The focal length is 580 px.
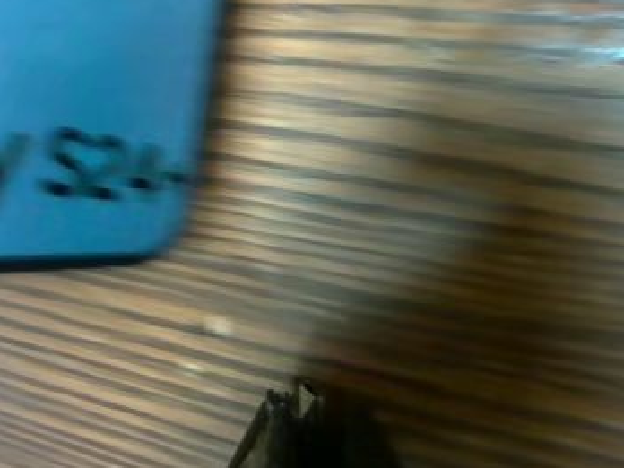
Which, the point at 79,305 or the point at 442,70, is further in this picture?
the point at 79,305

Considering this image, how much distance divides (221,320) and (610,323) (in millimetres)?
64

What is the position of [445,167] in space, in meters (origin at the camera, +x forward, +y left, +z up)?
(0.091, -0.021, 0.010)

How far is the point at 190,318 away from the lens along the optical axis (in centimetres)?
10.8

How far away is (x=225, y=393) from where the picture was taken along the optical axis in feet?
0.350

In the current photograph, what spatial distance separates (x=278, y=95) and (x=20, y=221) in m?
0.045

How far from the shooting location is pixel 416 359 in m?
0.094

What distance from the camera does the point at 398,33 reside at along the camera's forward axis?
91 millimetres

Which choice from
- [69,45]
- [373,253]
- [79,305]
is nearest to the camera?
[69,45]

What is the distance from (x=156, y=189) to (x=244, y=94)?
0.078ft

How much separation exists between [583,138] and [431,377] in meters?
0.044

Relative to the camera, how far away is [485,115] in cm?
8.8

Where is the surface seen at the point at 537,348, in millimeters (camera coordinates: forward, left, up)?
(88, -35, -18)

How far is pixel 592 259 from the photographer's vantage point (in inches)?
3.32

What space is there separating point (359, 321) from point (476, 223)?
25 millimetres

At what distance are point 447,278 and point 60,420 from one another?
0.274 feet

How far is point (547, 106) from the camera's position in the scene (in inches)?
3.34

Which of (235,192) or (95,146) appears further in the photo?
(235,192)

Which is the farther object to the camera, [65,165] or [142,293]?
[142,293]

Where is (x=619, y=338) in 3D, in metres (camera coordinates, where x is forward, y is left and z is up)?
(0.084, -0.045, -0.015)

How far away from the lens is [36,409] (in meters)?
0.122

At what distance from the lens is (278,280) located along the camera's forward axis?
0.333 ft

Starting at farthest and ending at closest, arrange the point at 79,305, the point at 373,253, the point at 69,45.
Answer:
the point at 79,305
the point at 373,253
the point at 69,45
